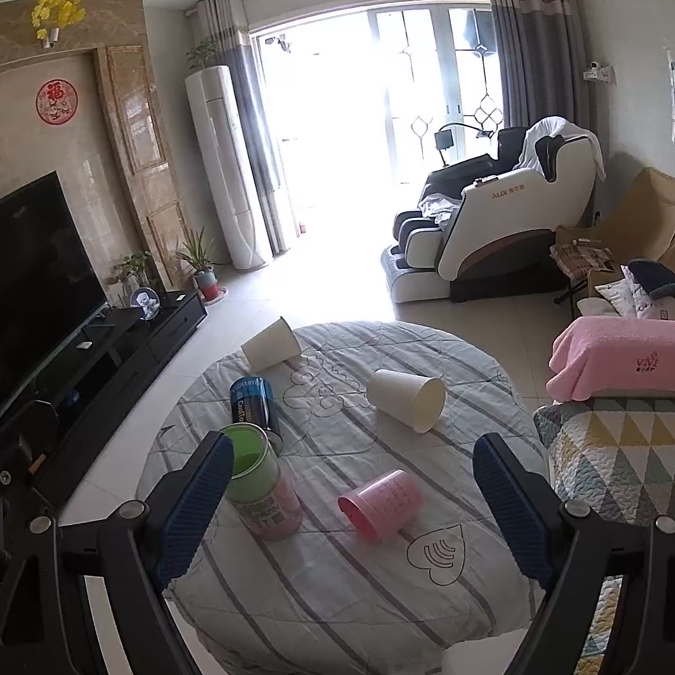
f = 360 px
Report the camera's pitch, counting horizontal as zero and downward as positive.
35 degrees
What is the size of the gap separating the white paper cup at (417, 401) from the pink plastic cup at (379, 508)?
8 cm
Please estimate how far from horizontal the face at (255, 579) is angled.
0 degrees
